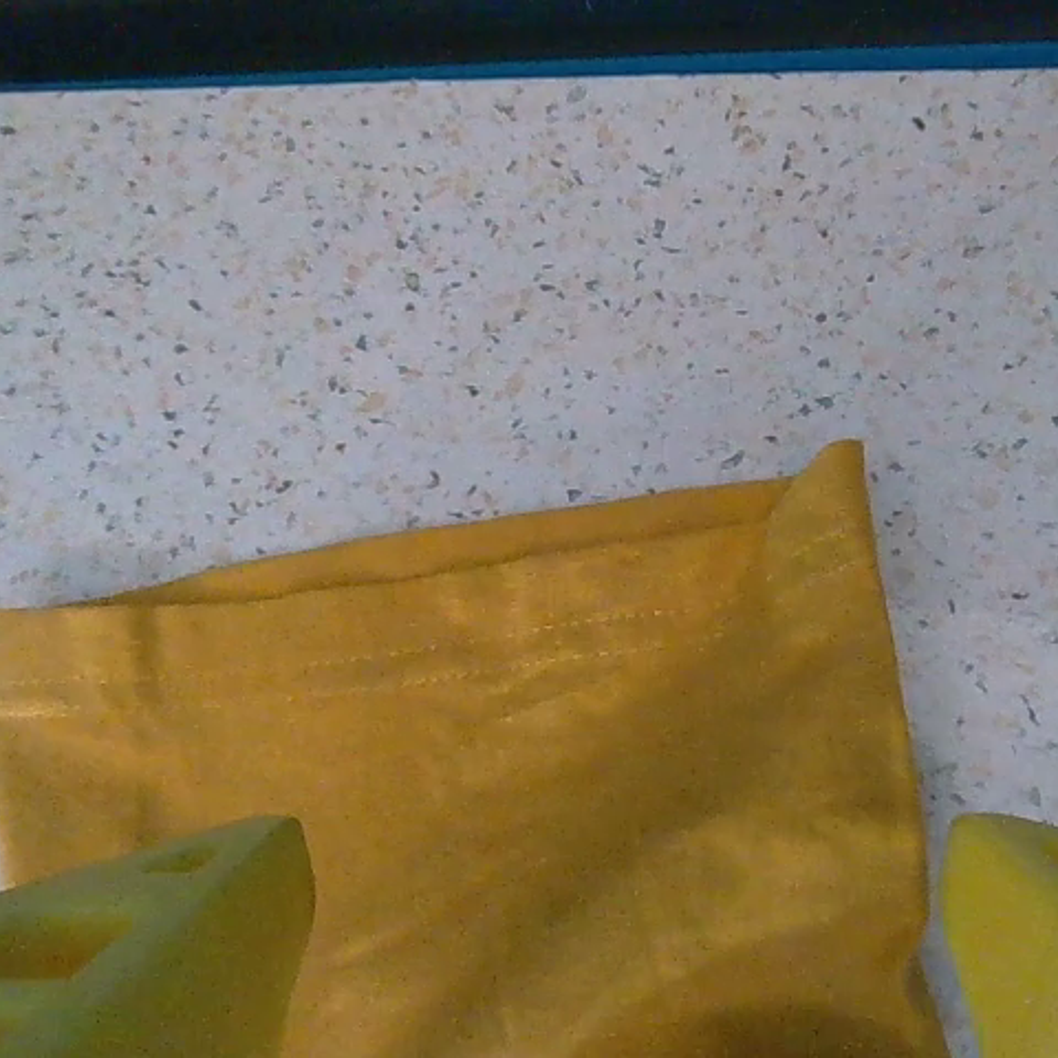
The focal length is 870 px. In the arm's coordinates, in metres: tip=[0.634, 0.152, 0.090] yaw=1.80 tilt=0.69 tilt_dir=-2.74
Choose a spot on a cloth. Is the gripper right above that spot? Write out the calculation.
Cloth: pixel (587, 750)
Going straight down, the gripper lands at: (670, 812)
Offset right in the image: about -0.016 m
Offset up in the image: about 0.010 m
Image right, in the arm's axes = (cos(yaw), sin(yaw)) = (cos(1.80), sin(1.80)) = (-0.227, 0.974)
Image up, in the arm's axes = (-sin(yaw), cos(yaw)) = (-0.974, -0.227)
Move = offset right * image right + offset up * image up = -0.016 * (-0.227, 0.974) + 0.010 * (-0.974, -0.227) = (-0.006, -0.018) m
Goal = tip + move = (0.634, 0.152) + (-0.006, -0.018) = (0.628, 0.134) m
Distance to move = sqrt((-0.006)^2 + (-0.018)^2) = 0.019 m
Lined up (within 0.02 m)? 0.019 < 0.02, so yes
